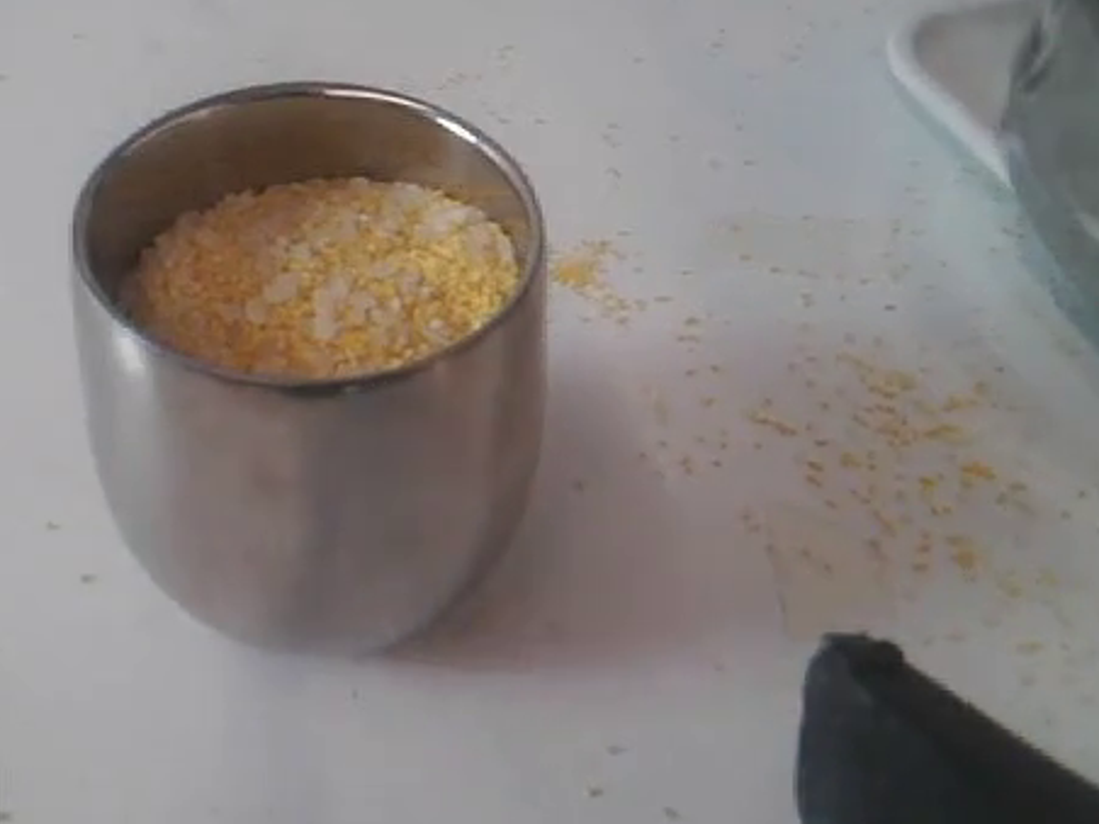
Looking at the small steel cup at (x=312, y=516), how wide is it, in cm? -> 6.5 cm
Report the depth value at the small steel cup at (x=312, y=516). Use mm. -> 160 mm
